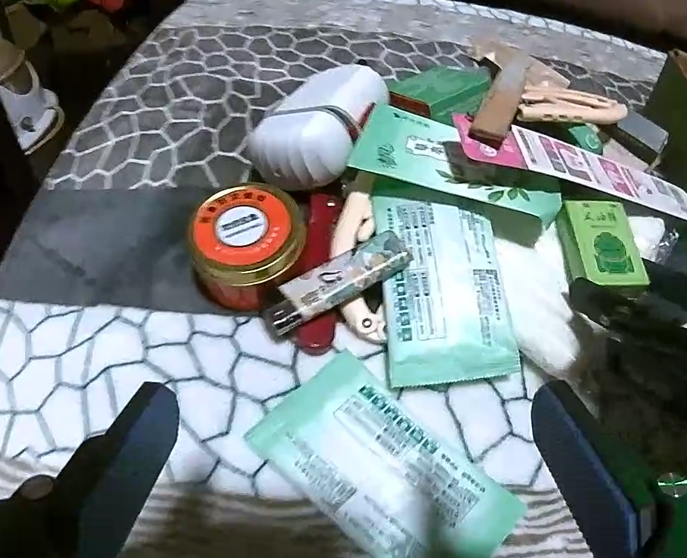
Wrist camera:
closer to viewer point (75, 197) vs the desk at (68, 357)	the desk at (68, 357)
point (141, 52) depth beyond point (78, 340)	163mm
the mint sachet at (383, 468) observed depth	199mm
